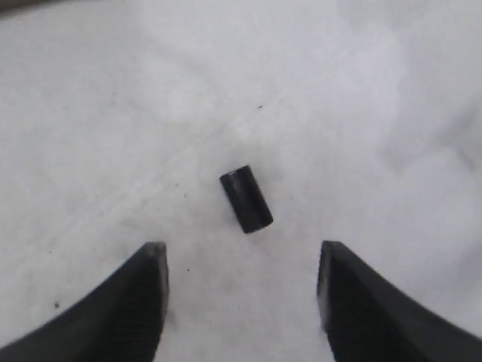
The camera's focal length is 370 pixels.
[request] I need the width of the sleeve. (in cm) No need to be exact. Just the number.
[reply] 2
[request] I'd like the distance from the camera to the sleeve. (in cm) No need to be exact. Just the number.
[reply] 22
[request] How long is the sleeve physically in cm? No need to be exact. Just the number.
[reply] 4
